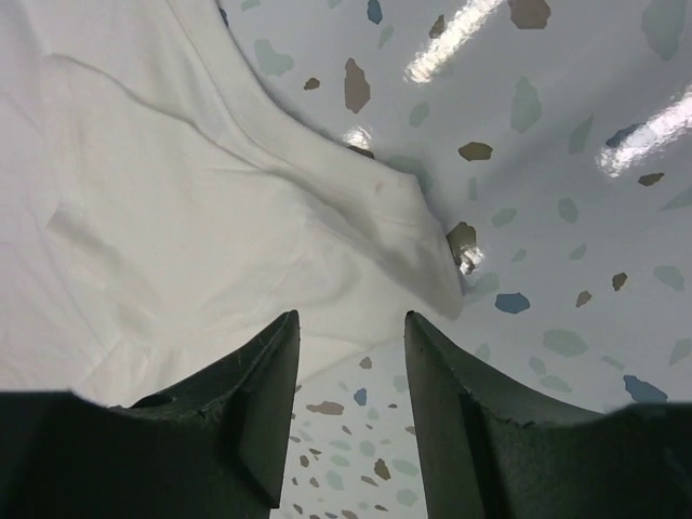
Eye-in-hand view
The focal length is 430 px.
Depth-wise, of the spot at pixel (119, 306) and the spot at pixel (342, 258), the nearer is the spot at pixel (342, 258).
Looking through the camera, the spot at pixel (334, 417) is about 294 mm away.
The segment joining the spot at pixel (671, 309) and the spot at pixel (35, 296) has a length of 475 mm.
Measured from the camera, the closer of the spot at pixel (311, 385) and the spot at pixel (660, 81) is the spot at pixel (660, 81).
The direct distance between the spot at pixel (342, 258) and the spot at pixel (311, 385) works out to 115 mm.
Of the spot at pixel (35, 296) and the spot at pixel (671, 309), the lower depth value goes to the spot at pixel (671, 309).
